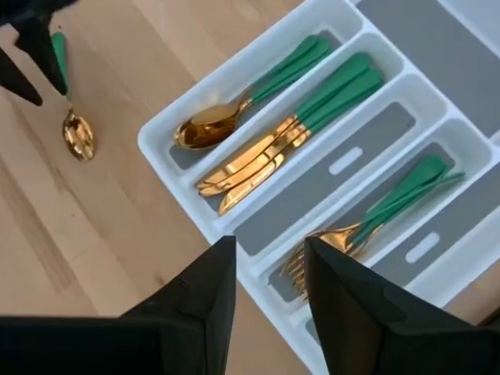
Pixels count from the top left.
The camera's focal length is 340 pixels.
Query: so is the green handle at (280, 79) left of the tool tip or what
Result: no
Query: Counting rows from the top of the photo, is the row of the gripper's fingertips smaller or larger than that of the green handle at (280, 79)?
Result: larger
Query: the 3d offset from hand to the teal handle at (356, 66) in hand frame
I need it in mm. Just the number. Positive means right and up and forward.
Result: [+116, +53, +290]
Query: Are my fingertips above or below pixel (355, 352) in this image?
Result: above
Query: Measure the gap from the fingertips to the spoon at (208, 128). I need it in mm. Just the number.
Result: 253
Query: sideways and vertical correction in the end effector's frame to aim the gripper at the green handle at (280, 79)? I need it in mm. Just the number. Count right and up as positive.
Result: [+35, +39]
